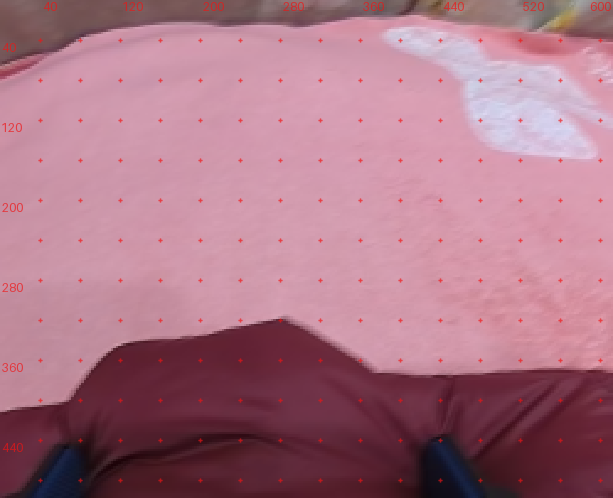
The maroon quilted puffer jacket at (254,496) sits 9.2 cm from the camera.
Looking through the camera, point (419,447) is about 10.9 cm away.
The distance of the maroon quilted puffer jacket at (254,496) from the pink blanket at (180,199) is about 17.9 cm.
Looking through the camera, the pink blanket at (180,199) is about 24.0 cm away.
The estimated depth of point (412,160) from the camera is 27.0 cm.
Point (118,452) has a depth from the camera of 9.9 cm.
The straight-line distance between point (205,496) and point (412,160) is 22.7 cm.
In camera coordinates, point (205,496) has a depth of 9.2 cm.
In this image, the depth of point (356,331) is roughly 17.4 cm.
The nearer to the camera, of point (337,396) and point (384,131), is point (337,396).
